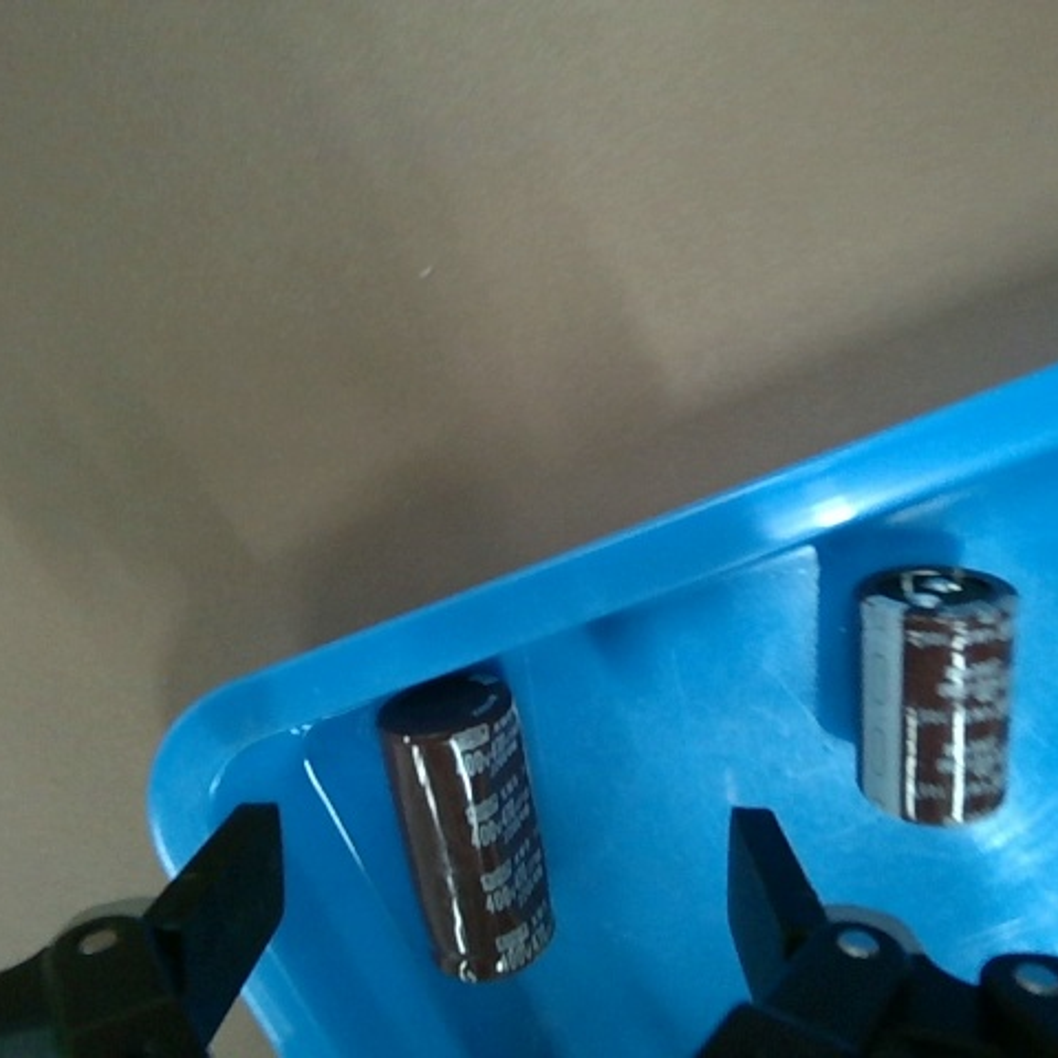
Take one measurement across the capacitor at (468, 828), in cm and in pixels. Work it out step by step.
Physical size ≈ 2.9 cm
Edge pixels: (405, 841), (534, 815)
Size in pixels = √((534 − 405)² + (841 − 815)²) = 132 px
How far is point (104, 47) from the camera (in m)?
0.166
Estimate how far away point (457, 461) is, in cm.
18.6
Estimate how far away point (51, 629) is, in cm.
20.3
